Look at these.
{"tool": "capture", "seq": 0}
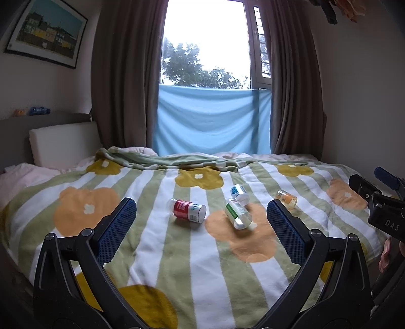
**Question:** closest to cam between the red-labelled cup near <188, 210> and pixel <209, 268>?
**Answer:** pixel <209, 268>

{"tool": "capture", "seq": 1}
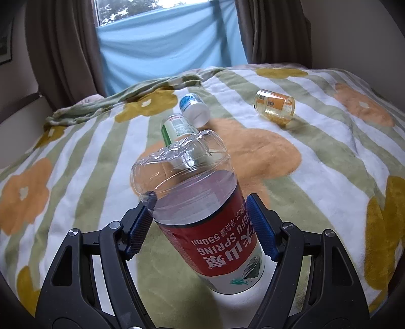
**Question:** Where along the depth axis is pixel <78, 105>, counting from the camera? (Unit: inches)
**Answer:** 23.8

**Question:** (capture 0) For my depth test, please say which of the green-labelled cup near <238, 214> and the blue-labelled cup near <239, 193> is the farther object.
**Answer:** blue-labelled cup

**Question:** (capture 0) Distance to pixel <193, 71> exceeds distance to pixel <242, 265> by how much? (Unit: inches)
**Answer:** 37.8

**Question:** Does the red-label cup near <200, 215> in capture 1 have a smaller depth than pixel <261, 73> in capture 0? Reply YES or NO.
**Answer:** YES

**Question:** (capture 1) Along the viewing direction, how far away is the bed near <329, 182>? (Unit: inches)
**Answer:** 6.7

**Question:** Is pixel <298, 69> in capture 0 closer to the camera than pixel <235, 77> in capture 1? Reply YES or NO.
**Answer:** NO

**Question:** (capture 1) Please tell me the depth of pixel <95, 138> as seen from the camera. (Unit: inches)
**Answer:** 17.0

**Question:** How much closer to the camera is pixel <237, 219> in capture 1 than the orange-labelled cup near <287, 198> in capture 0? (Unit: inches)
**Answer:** 17.6

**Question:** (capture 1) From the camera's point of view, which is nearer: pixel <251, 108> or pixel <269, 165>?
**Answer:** pixel <269, 165>

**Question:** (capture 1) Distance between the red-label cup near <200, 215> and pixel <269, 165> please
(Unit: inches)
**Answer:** 7.4

